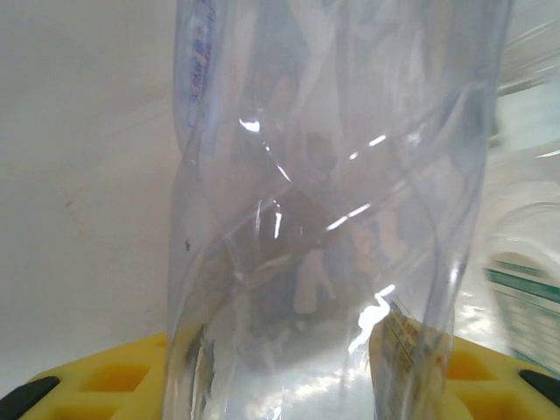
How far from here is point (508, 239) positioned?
0.121 m

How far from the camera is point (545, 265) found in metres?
0.120

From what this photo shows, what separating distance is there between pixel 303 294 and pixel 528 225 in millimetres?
84

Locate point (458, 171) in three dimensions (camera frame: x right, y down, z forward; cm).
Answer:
(6.5, -1.4, 12.5)

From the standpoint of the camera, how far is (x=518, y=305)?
0.118 metres

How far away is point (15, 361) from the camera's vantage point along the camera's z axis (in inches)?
4.55

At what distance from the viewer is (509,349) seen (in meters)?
0.119

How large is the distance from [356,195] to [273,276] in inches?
1.59

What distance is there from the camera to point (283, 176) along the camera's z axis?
11.9 centimetres

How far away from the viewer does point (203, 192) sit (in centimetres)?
11.7

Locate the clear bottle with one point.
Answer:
[332, 220]

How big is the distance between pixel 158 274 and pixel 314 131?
2.88 inches

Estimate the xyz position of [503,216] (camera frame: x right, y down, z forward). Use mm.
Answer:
(79, 3, 121)

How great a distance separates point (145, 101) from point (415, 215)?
0.101 metres

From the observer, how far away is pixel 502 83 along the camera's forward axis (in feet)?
0.409
